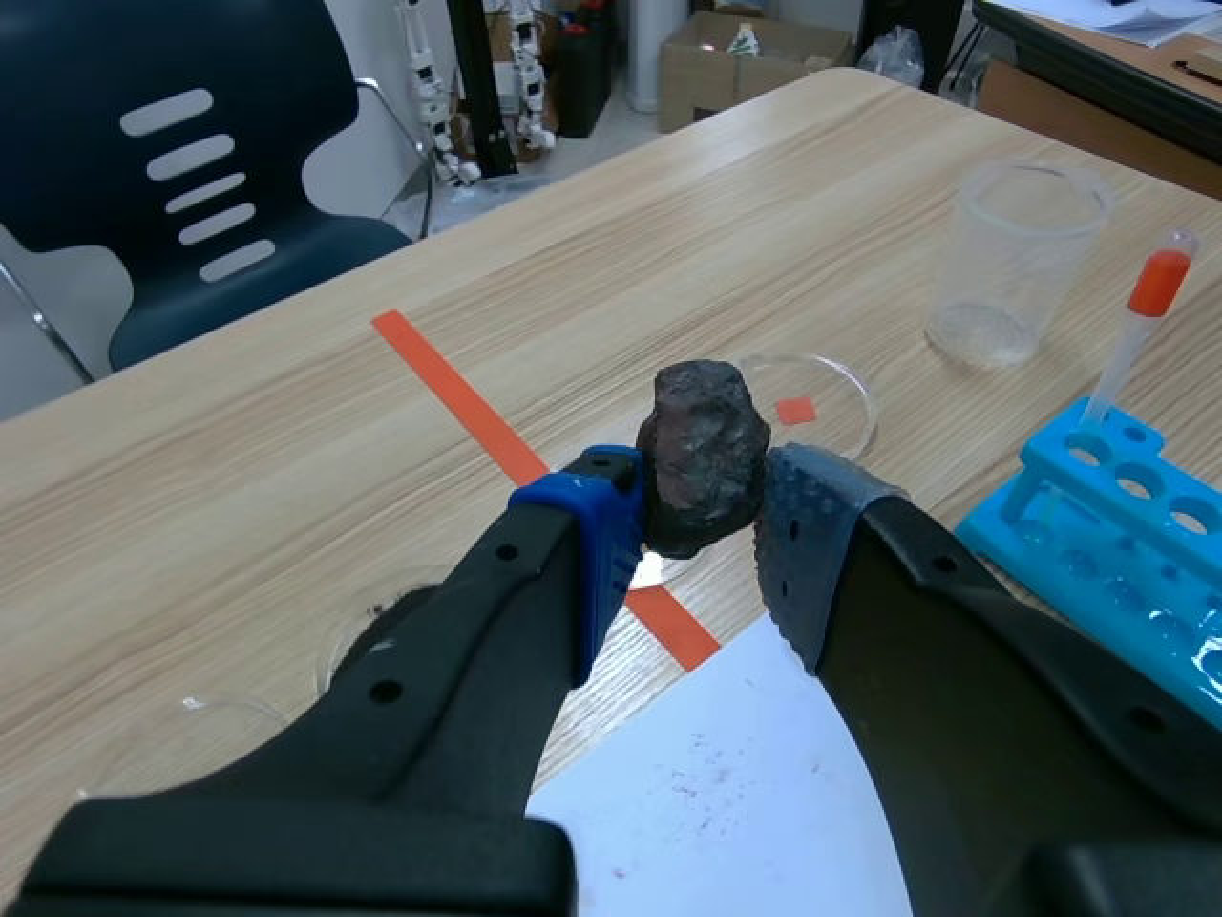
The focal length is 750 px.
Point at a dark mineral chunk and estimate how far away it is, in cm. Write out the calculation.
Position in the image: (701, 440)
Endpoints: (646, 459), (764, 459)
Apparent size = 764 - 646 = 118 px
Physical size ~ 2.3 cm
Depth = focal length * physical size / apparent size = 750 * 2.3 / 118 = 14.6 cm
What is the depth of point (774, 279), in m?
0.498
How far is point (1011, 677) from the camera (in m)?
0.081
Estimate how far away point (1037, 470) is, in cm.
30.4
